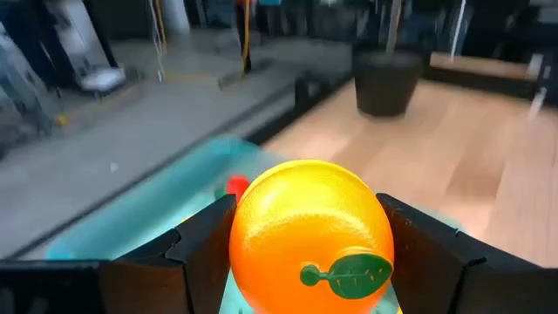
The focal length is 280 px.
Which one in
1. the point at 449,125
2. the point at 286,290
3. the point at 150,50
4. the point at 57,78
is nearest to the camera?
the point at 286,290

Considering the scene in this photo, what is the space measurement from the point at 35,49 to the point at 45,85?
351 mm

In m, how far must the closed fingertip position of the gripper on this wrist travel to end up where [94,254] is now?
0.224

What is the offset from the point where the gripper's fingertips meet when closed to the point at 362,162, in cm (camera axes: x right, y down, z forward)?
(9.8, -1.5, 26.8)

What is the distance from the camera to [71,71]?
2.851 metres

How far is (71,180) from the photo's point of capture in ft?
5.823

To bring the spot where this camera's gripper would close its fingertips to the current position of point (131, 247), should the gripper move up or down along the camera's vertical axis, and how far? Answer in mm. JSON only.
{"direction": "down", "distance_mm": 65}

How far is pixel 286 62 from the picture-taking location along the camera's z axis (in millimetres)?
3323

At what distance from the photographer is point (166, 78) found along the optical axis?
3.190 metres

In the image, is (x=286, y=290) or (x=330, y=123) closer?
(x=286, y=290)

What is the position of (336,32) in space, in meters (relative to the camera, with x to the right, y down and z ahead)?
(0.646, -1.505, 3.326)

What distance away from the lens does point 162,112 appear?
8.140 feet

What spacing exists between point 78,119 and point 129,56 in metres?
1.865

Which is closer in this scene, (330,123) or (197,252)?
(197,252)

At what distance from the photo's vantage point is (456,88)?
1.780 ft

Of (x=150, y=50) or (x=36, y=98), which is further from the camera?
(x=150, y=50)

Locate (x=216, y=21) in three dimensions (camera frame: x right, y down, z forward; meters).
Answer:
(-0.999, -2.134, 4.324)

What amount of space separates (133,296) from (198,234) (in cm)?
2.8

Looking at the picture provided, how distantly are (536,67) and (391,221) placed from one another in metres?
0.700

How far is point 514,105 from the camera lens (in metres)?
0.473

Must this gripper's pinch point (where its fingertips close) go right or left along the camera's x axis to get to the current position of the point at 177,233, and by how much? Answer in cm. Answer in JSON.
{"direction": "left", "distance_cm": 3.8}

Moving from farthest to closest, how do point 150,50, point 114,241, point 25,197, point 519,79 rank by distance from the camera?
1. point 150,50
2. point 25,197
3. point 519,79
4. point 114,241

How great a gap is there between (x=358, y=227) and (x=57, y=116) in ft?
10.666

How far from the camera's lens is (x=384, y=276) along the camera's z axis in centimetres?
6.6

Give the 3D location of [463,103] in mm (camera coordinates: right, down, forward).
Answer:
(321, -100, 493)

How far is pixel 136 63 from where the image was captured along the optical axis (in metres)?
3.689

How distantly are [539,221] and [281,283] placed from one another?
1.118 feet
